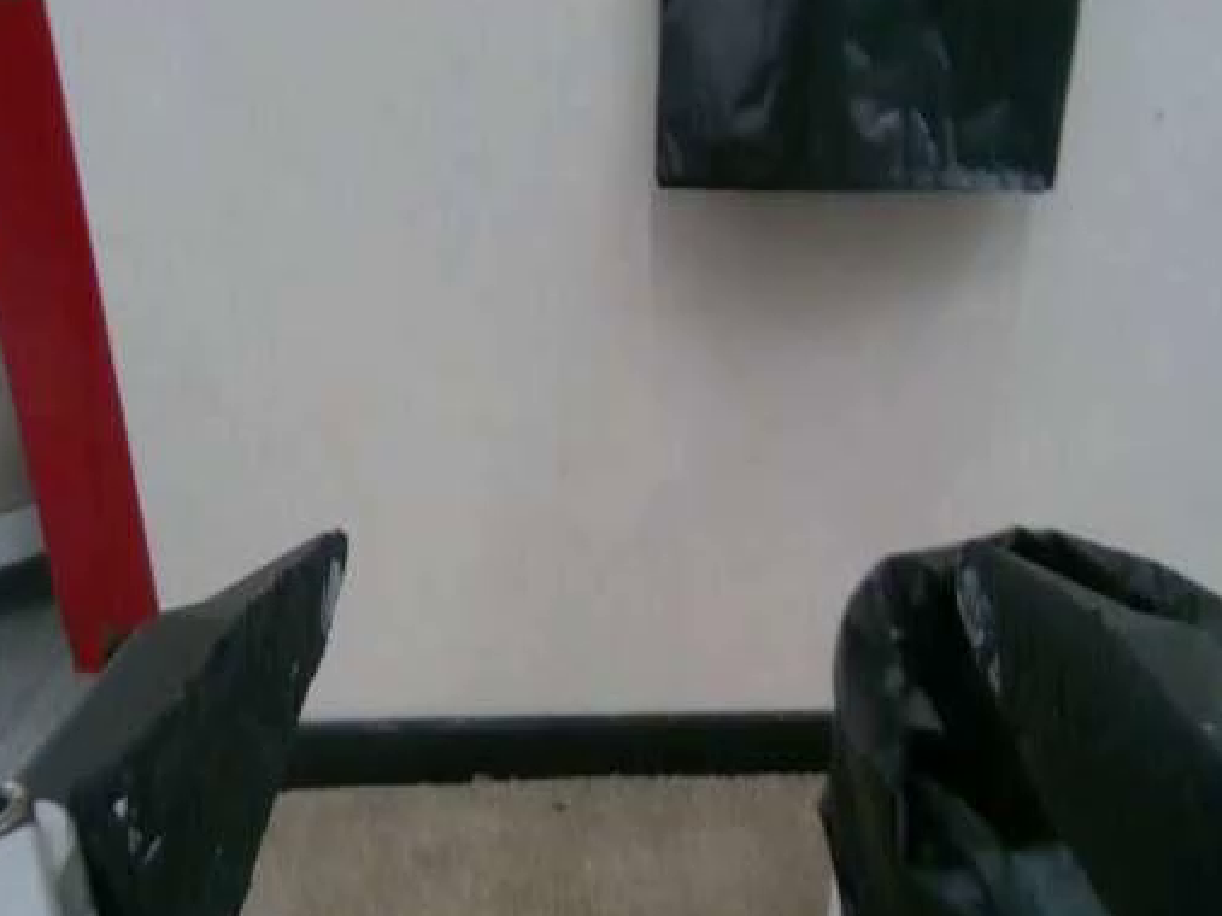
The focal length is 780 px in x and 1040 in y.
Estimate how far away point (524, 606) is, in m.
0.675
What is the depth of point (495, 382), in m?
0.605
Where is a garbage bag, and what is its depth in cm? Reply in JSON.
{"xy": [839, 85], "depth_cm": 47.2}
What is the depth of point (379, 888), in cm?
63.6
